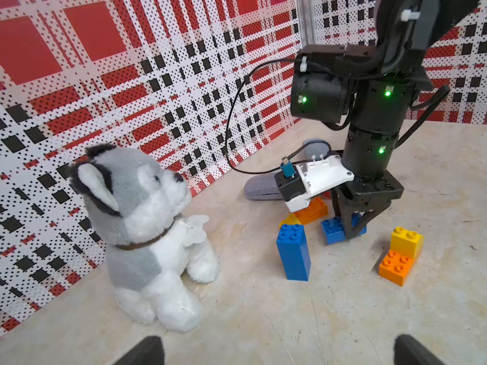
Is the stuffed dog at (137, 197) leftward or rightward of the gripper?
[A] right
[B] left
B
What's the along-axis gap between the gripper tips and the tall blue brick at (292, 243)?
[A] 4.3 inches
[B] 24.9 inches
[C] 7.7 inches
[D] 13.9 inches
C
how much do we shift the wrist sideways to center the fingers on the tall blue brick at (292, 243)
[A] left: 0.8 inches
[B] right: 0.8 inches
B
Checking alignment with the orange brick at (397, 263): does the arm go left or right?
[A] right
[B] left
A
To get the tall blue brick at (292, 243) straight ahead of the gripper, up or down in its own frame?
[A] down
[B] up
A
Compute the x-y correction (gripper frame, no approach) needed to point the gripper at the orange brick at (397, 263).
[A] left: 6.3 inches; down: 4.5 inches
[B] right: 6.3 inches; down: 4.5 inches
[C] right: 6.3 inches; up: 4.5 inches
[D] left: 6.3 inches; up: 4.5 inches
B
